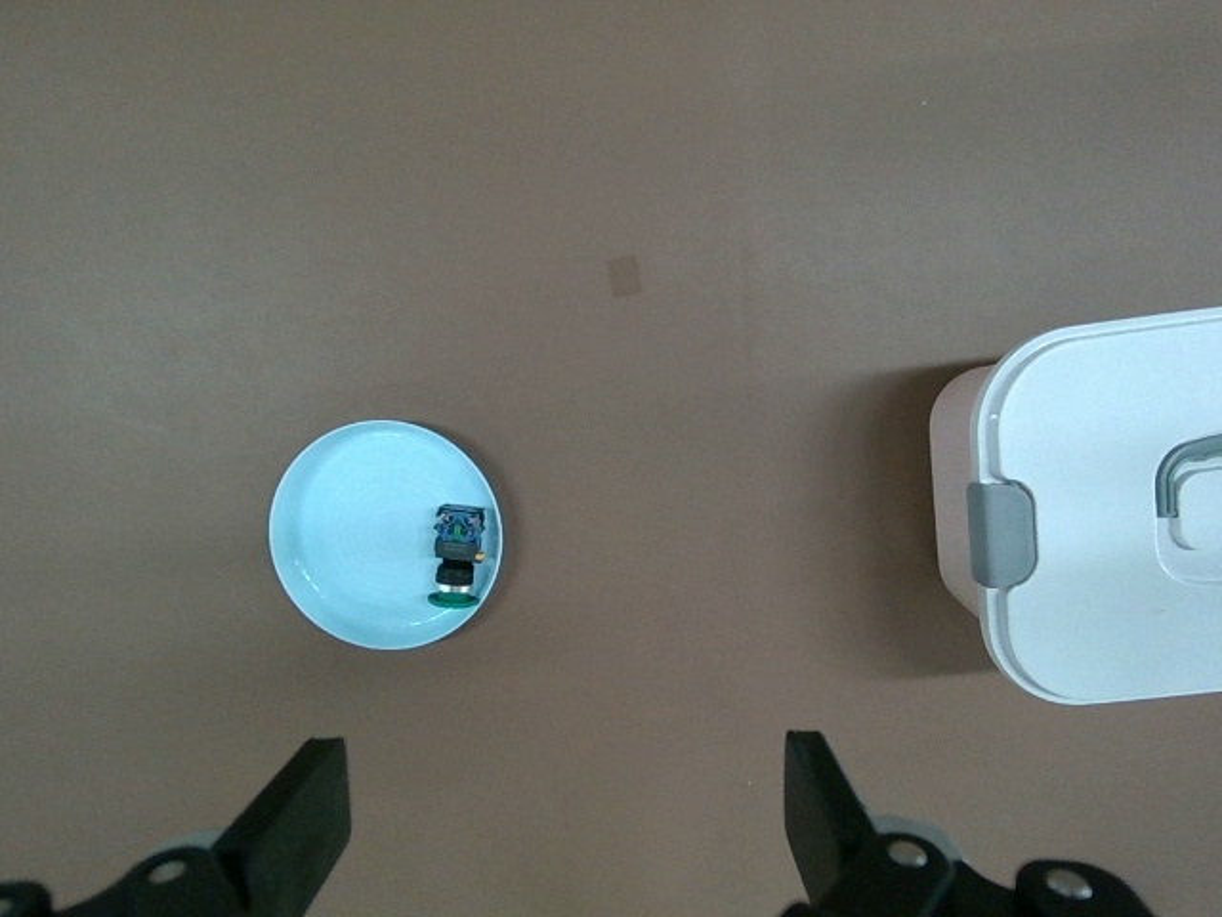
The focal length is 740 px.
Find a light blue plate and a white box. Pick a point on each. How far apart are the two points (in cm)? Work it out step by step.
Light blue plate: at (354, 543), depth ≈ 59.9 cm
White box: at (1100, 507), depth ≈ 44.2 cm
Gap in the image plane ≈ 50.6 cm
Depth gap = 59.9 - 44.2 = 15.7 cm
Straight-line distance = √(gap in the image plane² + depth gap²) = √(50.6² + 15.7²) = 53.0 cm
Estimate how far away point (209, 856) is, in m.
0.108
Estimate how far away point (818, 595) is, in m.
0.605
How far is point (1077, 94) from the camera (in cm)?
56.3
